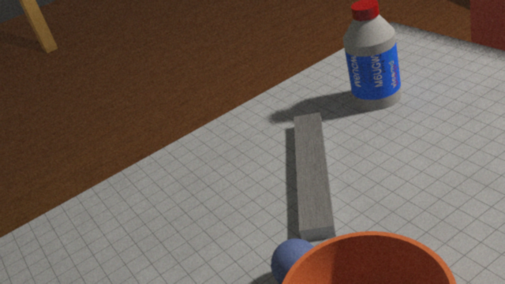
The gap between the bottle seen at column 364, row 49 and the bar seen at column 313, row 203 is 4.9 centimeters.
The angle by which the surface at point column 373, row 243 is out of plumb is 1 deg.
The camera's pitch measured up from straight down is 57 deg.
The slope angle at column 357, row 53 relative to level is 90 deg.
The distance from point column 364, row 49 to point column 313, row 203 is 19.8 centimeters.
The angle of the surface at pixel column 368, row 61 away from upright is 0 deg.
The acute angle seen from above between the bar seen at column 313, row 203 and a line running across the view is 88 deg.
